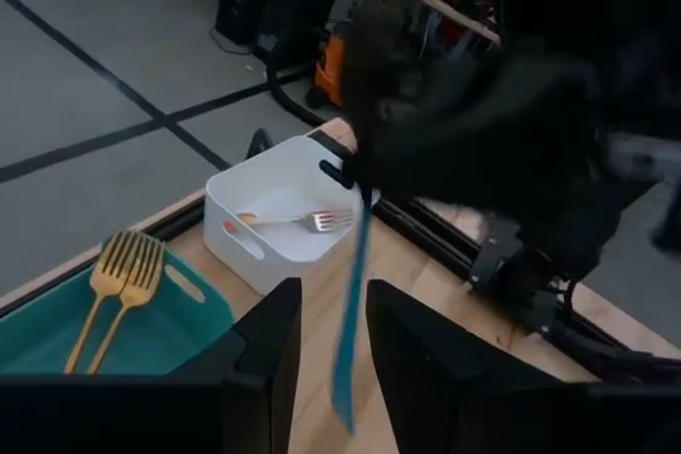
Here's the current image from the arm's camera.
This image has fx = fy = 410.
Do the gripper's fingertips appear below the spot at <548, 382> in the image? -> No.
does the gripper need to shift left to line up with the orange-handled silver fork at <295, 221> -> Yes.
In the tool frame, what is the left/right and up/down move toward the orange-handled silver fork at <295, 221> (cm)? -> Left: 2.2 centimeters and down: 11.6 centimeters.
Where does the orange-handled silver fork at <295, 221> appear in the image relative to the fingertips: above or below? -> Above.
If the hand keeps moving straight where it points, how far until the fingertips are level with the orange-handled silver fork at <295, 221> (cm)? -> 41.3 centimeters.
